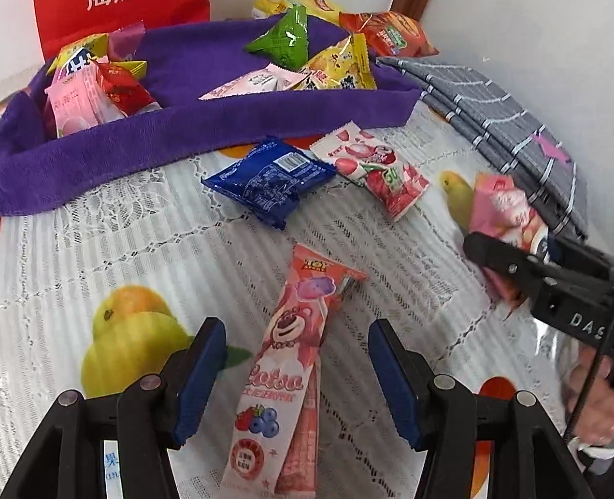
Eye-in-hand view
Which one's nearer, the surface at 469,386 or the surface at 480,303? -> the surface at 469,386
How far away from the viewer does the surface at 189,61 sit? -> roughly 0.247 m
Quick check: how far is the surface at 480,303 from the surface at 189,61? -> roughly 0.337 m
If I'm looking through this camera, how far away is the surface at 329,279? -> roughly 0.123 m
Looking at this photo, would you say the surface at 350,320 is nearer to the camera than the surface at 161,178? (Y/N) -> Y
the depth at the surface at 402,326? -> roughly 0.141 m
